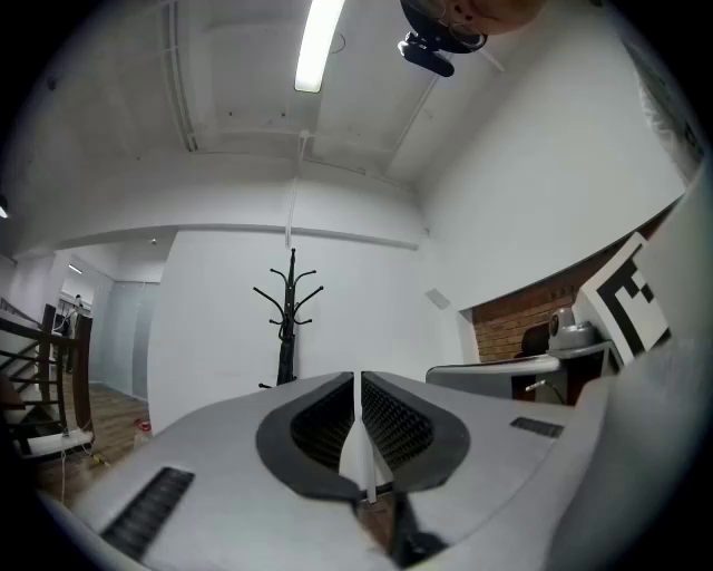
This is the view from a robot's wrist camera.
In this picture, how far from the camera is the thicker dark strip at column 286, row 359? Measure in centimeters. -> 70.8 centimeters.
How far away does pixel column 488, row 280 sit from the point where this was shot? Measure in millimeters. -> It's roughly 1131 millimeters from the lens.
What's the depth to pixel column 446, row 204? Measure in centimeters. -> Pixel column 446, row 204 sits about 159.2 centimeters away.
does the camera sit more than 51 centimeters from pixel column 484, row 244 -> yes
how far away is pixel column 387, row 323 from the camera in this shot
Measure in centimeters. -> I'd say 132.9 centimeters.
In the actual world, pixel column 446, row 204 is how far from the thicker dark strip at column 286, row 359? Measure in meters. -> I'd say 1.978 meters.
